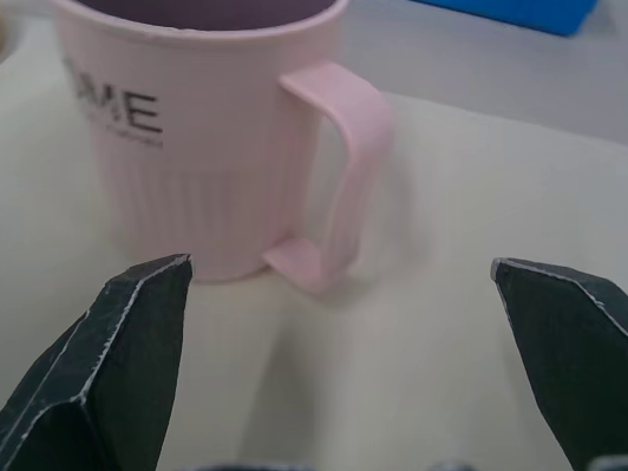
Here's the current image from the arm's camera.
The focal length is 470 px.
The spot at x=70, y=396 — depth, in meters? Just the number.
0.057
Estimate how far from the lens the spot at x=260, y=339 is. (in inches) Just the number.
6.2
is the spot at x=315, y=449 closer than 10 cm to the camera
Nope.
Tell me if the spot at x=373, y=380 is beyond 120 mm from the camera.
Yep.
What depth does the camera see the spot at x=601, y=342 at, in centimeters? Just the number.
7.0
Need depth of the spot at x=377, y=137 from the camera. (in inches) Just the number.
4.7
